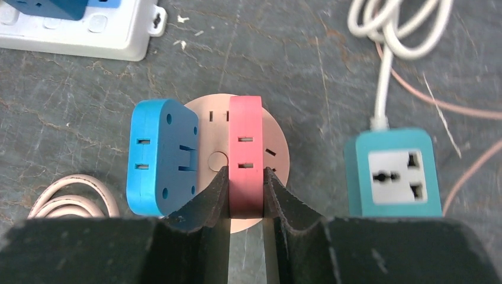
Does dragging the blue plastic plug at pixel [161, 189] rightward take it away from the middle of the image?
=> no
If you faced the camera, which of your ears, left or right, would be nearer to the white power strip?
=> right
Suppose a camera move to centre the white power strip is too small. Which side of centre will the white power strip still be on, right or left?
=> left
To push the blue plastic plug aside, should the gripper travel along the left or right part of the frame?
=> left
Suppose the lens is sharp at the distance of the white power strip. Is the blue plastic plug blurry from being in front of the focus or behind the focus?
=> in front of the focus
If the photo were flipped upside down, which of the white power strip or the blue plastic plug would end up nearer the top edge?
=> the blue plastic plug
